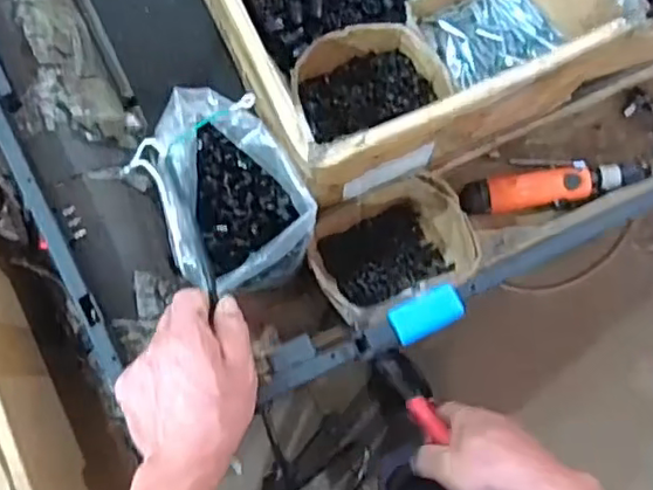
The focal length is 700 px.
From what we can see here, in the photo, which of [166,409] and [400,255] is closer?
[166,409]

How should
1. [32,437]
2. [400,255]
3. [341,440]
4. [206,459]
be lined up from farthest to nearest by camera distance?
1. [341,440]
2. [400,255]
3. [32,437]
4. [206,459]

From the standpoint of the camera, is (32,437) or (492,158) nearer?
(32,437)

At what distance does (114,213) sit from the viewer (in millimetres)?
614

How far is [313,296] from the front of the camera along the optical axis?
0.802m

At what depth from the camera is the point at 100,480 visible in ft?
2.013

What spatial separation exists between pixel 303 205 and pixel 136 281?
0.167 metres

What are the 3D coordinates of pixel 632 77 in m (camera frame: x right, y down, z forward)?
(0.359, -0.195, 0.847)

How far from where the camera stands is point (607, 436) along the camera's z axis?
1629 millimetres

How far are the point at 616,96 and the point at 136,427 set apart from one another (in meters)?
0.682

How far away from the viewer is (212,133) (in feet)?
2.242

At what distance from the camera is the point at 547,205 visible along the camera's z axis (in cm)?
82.0

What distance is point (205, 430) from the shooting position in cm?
48.4

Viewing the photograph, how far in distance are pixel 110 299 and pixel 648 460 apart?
145.4 cm

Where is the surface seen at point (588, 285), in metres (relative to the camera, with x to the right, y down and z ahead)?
(0.568, 0.092, 1.537)

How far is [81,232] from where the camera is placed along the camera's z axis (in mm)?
584

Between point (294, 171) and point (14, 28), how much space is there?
0.271 metres

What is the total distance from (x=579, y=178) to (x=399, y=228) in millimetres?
209

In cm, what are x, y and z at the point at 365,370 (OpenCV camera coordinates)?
(7.6, 24.7, 136.3)

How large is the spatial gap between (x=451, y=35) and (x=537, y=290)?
89.6cm

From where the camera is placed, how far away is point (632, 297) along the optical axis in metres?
1.509

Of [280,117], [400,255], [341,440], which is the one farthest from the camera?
[341,440]

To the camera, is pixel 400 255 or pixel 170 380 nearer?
pixel 170 380
